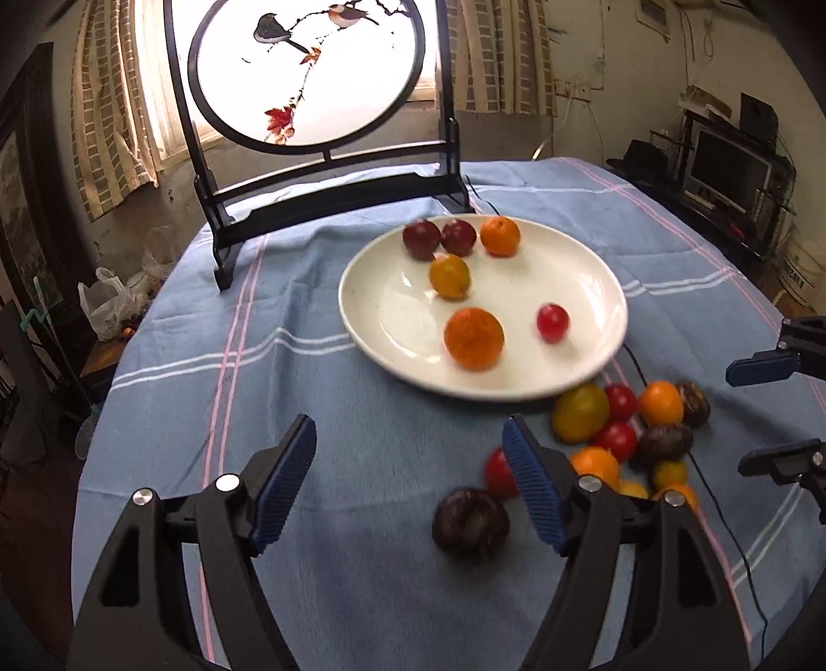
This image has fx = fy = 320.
Which is at a greater distance from the camera, the orange near (x=474, y=336) or the white plate? The more distant is the white plate.
Jaw opening for the orange near (x=474, y=336)? Answer in cm. No need to be exact. 4 cm
